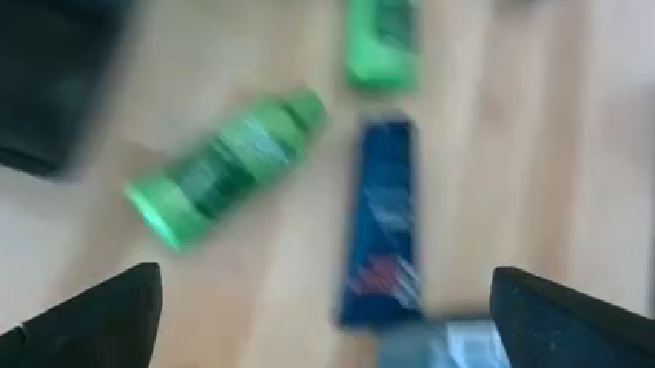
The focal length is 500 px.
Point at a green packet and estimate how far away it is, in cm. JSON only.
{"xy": [225, 171], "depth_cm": 22.8}
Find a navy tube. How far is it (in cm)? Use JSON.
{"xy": [379, 227], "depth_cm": 25.5}
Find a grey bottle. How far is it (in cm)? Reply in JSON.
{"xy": [449, 357], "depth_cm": 24.2}
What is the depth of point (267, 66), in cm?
30.6
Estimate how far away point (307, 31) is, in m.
0.318
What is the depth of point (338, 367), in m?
0.281
